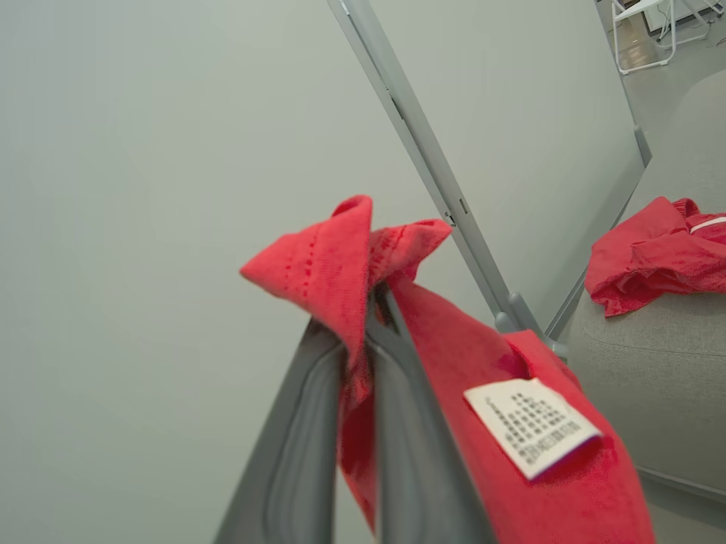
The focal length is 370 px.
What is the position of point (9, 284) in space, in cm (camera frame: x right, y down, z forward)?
(-35.5, 1.3, 34.1)

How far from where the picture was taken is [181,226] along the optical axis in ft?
1.450

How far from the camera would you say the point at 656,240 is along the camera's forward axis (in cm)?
45.1

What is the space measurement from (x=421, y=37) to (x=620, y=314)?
1.924 feet

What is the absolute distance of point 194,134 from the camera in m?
0.448

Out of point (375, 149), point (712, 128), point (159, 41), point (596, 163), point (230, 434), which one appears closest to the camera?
point (159, 41)

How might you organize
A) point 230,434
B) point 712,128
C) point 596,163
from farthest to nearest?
point 596,163, point 712,128, point 230,434

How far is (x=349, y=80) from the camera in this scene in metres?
0.599

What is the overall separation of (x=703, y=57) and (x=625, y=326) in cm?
287.2

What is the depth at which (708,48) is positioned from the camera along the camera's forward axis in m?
2.301

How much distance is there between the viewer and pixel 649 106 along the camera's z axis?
6.927 feet

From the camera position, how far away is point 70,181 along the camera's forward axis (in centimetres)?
36.8

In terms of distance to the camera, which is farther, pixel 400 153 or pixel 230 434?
pixel 400 153

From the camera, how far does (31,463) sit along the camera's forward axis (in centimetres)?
35.6

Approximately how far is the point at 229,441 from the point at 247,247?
0.262 metres

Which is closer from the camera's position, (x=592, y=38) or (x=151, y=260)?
(x=151, y=260)

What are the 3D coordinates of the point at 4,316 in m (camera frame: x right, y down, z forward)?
(-0.358, 0.045, 0.339)

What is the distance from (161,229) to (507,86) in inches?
32.05

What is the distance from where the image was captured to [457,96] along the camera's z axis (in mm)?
756

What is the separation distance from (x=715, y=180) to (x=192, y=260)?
820mm

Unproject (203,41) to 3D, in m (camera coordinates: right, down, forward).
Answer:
(-0.205, -0.299, 0.449)

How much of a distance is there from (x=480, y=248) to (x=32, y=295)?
0.745m

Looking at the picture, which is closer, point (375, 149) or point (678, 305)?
point (678, 305)
